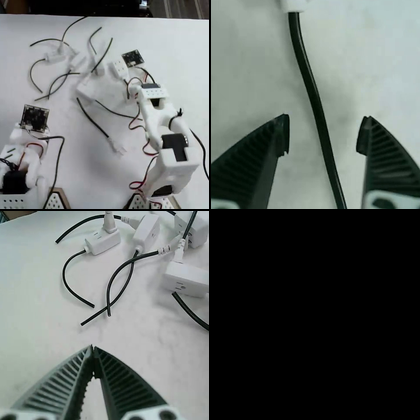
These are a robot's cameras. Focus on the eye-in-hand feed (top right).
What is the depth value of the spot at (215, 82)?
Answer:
123 mm
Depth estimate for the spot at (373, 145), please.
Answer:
107 mm
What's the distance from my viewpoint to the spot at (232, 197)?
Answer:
82 mm
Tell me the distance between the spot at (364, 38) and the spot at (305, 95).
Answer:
42 mm
